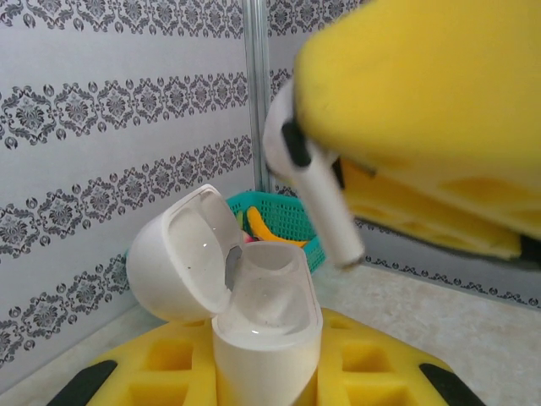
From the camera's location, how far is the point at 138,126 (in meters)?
0.537

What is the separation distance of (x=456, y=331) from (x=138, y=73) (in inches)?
24.54

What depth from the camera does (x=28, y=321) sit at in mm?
447

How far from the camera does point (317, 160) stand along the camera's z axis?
0.170 feet

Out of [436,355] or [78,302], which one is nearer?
[436,355]

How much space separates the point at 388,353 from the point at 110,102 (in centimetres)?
52.9

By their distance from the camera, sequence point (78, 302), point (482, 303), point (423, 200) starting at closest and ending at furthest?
point (423, 200)
point (78, 302)
point (482, 303)

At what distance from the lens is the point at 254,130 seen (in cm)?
77.4

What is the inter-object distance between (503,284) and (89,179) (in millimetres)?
727

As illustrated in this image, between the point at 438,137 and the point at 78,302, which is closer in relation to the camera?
the point at 438,137

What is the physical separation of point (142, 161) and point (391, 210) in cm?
54.0

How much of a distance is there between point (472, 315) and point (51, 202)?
64.2cm

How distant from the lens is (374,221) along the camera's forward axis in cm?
8.5

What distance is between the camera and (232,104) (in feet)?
2.324

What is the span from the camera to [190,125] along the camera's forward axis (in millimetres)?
626

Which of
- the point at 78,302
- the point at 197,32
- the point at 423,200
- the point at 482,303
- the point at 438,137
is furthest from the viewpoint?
the point at 197,32

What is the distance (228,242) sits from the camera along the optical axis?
0.087 meters

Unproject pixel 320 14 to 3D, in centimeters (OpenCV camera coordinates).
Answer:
(10.6, -36.2, 62.5)

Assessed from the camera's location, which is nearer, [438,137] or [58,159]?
[438,137]

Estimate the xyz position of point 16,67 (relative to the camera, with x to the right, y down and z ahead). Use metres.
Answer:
(-0.296, -0.165, 0.392)

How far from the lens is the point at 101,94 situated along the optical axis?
47.9 centimetres

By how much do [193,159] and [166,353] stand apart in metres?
0.601

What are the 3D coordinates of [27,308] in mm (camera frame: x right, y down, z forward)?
(-320, 138, 443)
